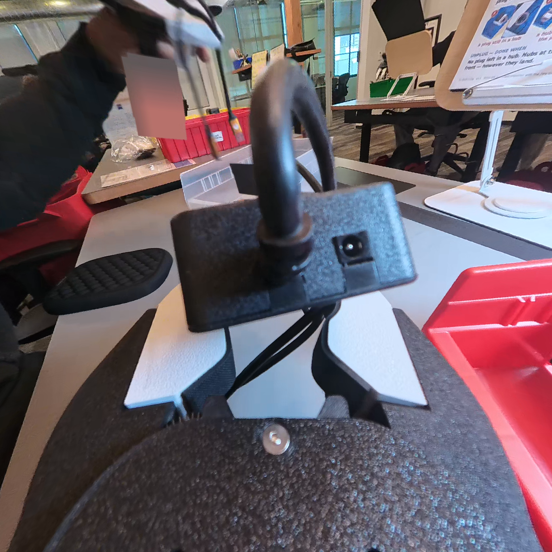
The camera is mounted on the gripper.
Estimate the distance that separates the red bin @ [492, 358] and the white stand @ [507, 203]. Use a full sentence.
The red bin @ [492, 358] and the white stand @ [507, 203] are 32.8 cm apart.

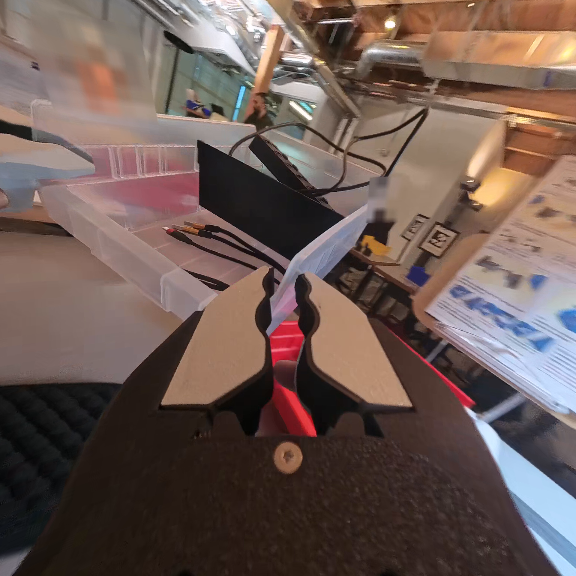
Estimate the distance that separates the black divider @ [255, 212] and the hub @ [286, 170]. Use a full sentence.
The black divider @ [255, 212] and the hub @ [286, 170] are 9.3 cm apart.

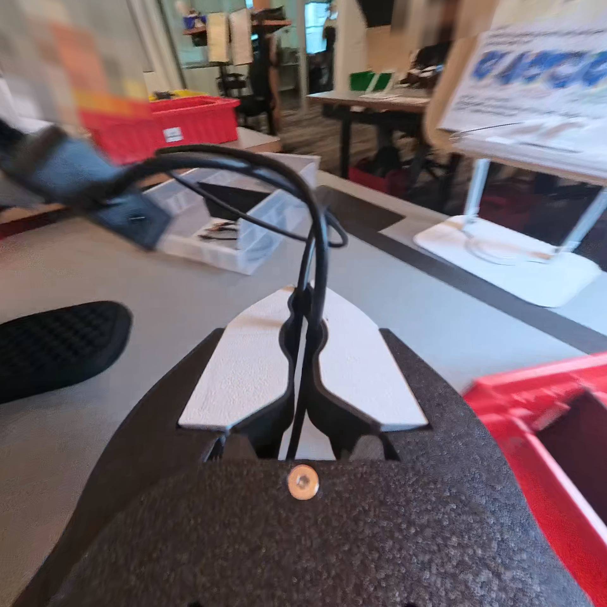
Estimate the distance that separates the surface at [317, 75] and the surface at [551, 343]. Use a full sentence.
The surface at [317, 75] and the surface at [551, 343] are 639.3 cm apart.

